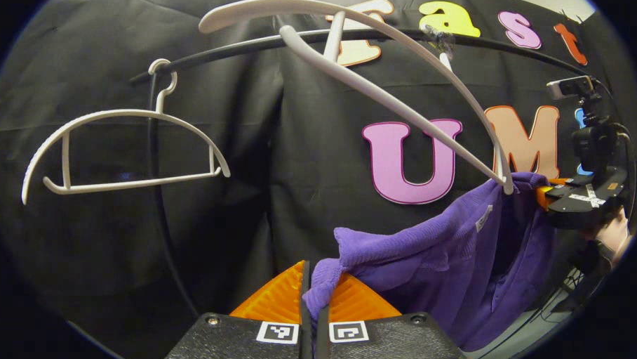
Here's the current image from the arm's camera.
depth of the spot at pixel <250, 260>
Give it in cm.
The depth of the spot at pixel <250, 260> is 64.0 centimeters.
How far away from the viewer does the rail near <259, 46> sit (cm)?
Measured from the camera, the rail near <259, 46> is 20.7 centimeters away.
In this picture, how far from the camera is the spot at pixel <309, 19> (cm)?
The spot at pixel <309, 19> appears at a camera distance of 71.6 centimeters.
Distance from camera: which is greater, the spot at pixel <167, 106> or the spot at pixel <285, 86>?
Between the spot at pixel <285, 86> and the spot at pixel <167, 106>, the one that lies farther from the camera is the spot at pixel <285, 86>.
How long would a straight line from the spot at pixel <285, 86> to the rail near <259, 46> be (cm)?
The vector from the spot at pixel <285, 86> to the rail near <259, 46> has a length of 57.6 centimeters.
Depth of the spot at pixel <176, 289> from the viewer (cm)?
The camera depth at the spot at pixel <176, 289> is 38.0 centimeters.
How far off is the spot at pixel <255, 107> from whoever took this picture (cm)?
Measured from the camera, the spot at pixel <255, 107> is 65.2 centimeters away.
